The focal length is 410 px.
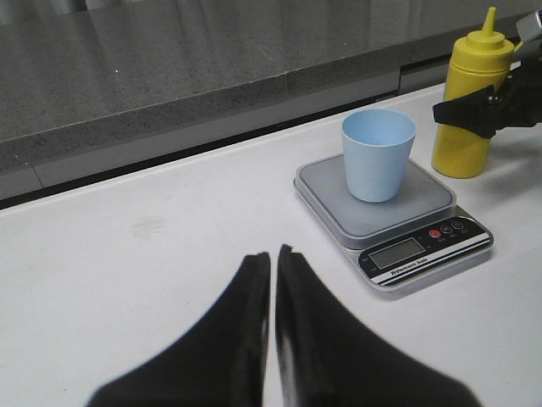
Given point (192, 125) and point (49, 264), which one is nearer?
point (49, 264)

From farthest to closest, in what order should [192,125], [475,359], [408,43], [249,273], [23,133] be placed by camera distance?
[408,43] → [192,125] → [23,133] → [475,359] → [249,273]

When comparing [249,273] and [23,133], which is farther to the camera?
[23,133]

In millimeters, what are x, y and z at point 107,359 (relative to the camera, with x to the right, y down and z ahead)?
(-148, 158, 378)

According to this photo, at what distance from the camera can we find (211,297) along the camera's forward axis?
423 millimetres

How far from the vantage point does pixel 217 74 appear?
0.63m

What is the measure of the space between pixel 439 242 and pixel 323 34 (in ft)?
1.47

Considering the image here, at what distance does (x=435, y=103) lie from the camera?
696mm

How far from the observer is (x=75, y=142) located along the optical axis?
0.55 metres

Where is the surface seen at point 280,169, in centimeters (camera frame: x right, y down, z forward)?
(1.3, -2.2, 58.7)

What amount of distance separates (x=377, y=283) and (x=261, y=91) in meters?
0.34

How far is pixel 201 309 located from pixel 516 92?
373 mm

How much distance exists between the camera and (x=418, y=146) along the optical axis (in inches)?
23.66

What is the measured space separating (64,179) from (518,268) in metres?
0.57

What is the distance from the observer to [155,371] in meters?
0.06

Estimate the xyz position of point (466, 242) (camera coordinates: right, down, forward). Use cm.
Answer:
(19.8, 5.8, 42.7)

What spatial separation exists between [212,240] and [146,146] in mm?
203

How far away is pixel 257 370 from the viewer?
3.05 inches

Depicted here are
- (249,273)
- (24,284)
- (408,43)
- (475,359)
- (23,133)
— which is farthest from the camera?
(408,43)

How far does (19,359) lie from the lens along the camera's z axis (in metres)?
0.39

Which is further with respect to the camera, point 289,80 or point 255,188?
point 289,80

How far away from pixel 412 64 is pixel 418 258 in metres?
0.42

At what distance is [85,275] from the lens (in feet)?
1.51
